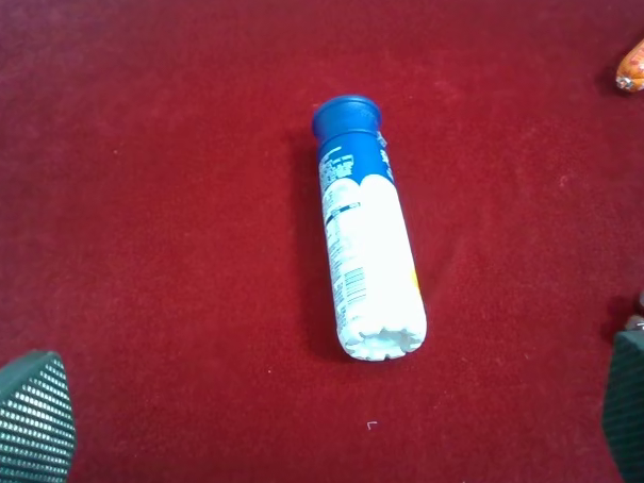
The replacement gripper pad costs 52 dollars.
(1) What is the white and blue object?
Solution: A plastic bottle.
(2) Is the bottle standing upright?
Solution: No, the bottle is lying on its side.
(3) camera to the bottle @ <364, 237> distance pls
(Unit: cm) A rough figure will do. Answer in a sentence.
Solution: It's 37 cm away.
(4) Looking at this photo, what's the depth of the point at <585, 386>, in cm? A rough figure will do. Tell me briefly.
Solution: Estimated at 37 cm.
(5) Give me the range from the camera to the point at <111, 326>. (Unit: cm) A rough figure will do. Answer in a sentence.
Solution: The point at <111, 326> sits about 40 cm away.
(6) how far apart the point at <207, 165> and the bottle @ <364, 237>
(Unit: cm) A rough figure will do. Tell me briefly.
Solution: Around 15 cm, point to point.
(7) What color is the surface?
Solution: The surface is dark red.
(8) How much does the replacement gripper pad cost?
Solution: 52 dollars.
